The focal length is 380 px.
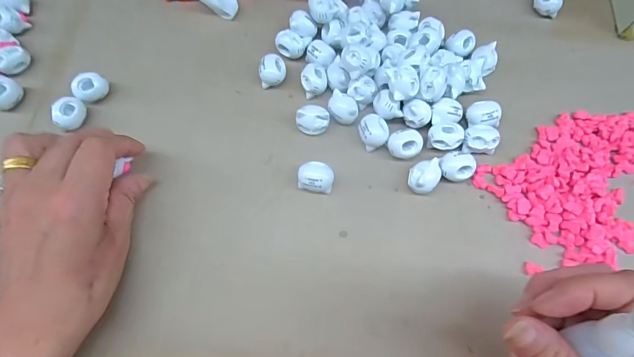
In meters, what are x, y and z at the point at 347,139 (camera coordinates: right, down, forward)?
(0.025, -0.031, 0.302)

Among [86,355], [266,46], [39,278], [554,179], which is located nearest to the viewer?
[39,278]

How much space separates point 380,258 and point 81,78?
26.5 cm

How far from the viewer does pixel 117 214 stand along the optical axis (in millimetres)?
246

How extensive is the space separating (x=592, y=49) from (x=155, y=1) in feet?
1.331

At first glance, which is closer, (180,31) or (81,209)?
(81,209)

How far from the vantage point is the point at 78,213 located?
208 millimetres

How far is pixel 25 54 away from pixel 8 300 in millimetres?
218

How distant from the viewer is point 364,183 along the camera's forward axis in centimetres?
28.8

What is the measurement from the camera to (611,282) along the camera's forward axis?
0.575ft

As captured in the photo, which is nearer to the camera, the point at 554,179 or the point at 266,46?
the point at 554,179

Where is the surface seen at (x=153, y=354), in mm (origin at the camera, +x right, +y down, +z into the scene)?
(-107, 115, 246)

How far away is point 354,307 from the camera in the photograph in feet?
0.844

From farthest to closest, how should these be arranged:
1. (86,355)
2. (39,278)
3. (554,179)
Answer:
(554,179) > (86,355) > (39,278)

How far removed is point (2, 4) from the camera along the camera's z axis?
326 mm

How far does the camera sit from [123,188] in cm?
25.7

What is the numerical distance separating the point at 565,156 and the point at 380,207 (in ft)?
0.479

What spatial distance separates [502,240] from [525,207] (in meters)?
0.029

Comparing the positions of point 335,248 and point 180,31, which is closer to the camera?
point 335,248

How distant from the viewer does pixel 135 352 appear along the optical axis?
9.62 inches

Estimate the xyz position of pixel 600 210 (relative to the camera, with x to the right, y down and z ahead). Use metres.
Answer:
(0.203, 0.023, 0.269)
